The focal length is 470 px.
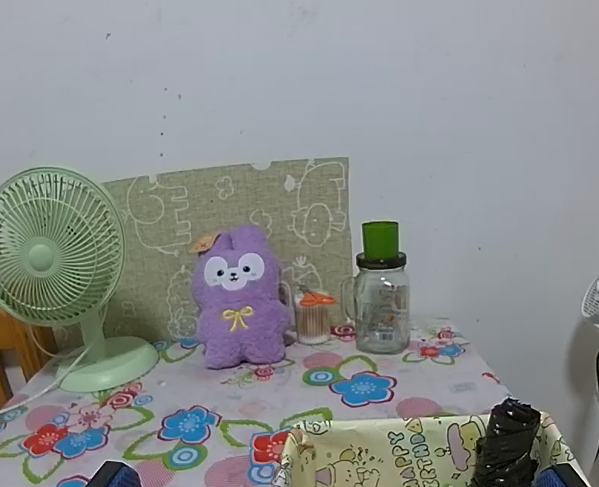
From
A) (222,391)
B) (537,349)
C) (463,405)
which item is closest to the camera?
(463,405)

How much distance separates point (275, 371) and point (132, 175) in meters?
0.403

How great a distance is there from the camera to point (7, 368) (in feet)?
2.602

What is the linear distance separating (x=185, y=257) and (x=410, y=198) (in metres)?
0.386

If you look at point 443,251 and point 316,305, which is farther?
point 443,251

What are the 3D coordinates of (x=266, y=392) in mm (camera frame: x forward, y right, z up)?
(580, -44, -188)

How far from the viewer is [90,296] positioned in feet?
1.922

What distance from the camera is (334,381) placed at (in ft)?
1.953

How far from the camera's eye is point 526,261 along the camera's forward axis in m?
0.795

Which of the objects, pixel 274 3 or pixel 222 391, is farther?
pixel 274 3

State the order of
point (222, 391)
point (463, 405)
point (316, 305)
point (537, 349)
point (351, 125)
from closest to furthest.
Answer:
point (463, 405)
point (222, 391)
point (316, 305)
point (351, 125)
point (537, 349)

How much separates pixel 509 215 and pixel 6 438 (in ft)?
2.810

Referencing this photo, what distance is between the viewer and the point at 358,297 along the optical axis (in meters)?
0.676

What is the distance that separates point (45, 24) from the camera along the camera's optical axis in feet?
2.289

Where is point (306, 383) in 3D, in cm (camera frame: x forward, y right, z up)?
(59.7, 0.8, -18.1)

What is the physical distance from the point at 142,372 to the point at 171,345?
10.3 centimetres

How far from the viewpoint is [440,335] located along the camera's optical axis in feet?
2.324

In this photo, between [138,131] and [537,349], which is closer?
[138,131]

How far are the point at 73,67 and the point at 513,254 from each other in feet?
2.757

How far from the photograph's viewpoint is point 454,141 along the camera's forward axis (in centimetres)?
75.7

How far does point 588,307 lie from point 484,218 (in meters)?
0.241

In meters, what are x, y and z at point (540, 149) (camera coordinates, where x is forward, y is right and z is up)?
(0.759, 0.422, 0.183)

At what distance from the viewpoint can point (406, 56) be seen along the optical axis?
732 millimetres
